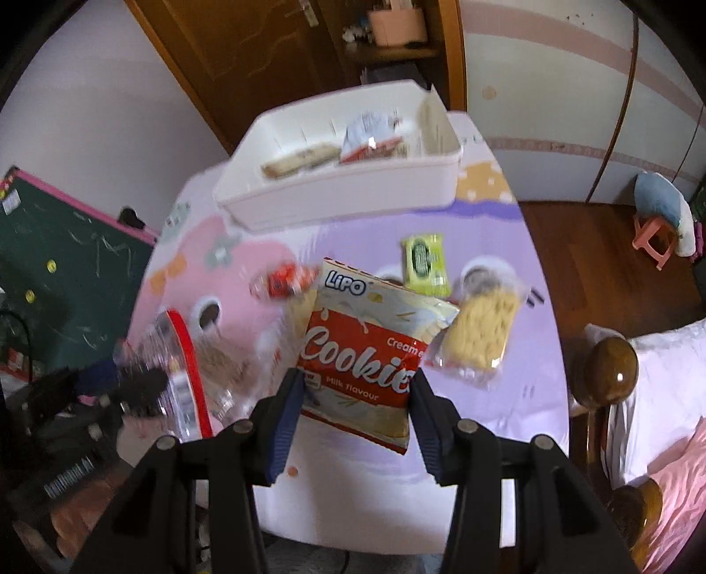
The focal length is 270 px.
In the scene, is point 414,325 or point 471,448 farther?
point 414,325

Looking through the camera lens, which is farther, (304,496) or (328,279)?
(304,496)

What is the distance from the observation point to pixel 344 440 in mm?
234

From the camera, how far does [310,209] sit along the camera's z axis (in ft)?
1.052

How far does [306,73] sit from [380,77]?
431 millimetres

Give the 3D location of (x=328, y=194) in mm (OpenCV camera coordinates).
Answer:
(-29, -126, 294)

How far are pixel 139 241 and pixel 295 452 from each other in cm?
76.0

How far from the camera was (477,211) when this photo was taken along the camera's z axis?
0.973 ft

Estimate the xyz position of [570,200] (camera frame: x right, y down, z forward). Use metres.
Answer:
(1.083, -0.519, 0.951)

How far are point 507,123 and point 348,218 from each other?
83.5 centimetres

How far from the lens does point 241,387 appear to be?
247 mm

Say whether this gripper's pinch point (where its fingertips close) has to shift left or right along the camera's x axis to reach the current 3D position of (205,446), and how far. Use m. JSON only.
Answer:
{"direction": "left", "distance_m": 0.049}

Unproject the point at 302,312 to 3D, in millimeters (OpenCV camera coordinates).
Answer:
(-50, 8, 264)

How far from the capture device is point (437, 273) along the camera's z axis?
0.261m

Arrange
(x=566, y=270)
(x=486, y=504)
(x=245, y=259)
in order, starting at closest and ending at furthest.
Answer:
(x=486, y=504) → (x=245, y=259) → (x=566, y=270)

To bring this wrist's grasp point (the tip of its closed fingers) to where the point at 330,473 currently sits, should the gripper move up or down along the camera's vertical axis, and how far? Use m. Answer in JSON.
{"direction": "down", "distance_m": 0.128}

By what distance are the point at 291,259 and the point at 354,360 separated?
0.251 m

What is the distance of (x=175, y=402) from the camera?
0.129m

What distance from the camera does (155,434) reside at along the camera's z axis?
13.6 cm

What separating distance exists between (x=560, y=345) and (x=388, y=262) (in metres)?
0.212

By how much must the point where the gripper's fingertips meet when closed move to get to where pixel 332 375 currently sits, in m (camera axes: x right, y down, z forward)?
(-0.010, -0.006, -0.016)

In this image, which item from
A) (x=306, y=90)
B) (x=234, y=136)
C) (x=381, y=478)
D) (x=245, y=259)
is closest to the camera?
(x=381, y=478)

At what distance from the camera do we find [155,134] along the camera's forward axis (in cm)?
82.8

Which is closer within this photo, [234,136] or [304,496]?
[304,496]

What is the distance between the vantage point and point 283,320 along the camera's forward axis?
302mm

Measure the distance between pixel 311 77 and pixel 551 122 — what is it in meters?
1.151

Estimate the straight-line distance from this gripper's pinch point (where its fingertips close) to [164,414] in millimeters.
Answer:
127
